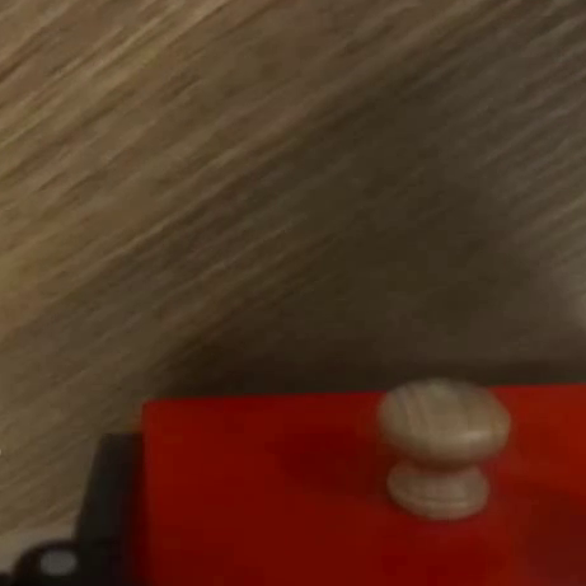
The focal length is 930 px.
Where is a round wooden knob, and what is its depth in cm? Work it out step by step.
Location: (444, 417)
Opposite edges: (444, 379), (444, 519)
Span in pixels = 519 − 379 = 140 px
Actual span ≈ 2.6 cm
Distance = focal length × actual span / span in pixels = 930 × 2.6 / 140 = 17.3 cm
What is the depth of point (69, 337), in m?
0.227
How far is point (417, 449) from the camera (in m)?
0.166
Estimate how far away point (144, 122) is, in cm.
20.5
